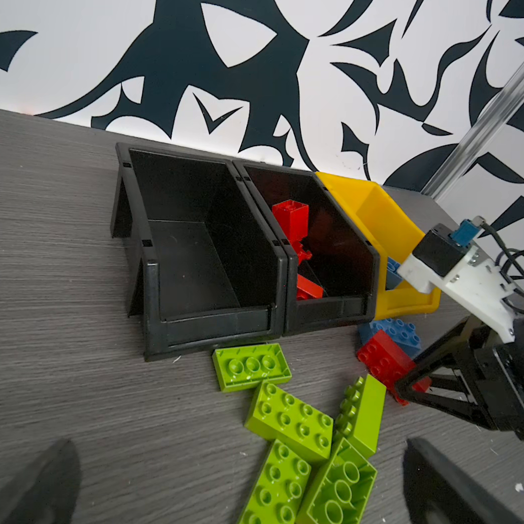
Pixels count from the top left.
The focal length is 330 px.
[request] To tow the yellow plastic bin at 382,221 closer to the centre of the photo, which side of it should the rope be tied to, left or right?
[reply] left
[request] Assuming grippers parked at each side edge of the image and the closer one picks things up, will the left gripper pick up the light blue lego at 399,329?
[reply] no
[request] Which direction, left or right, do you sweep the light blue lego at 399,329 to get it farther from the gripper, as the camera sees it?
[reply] right
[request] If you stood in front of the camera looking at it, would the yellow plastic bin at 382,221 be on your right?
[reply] no
